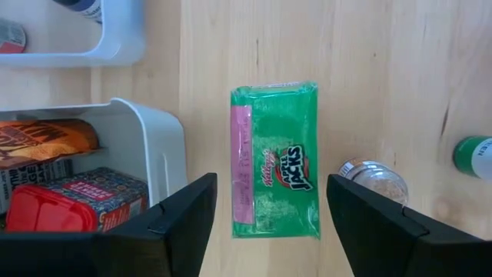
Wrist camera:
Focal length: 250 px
**Is the red-lidded box at [88, 202] closer to the image's right edge than to its left edge?**
no

**Say someone nudges the red-lidded box at [88, 202] straight toward the middle of the picture. Would it slide right or left?**
right

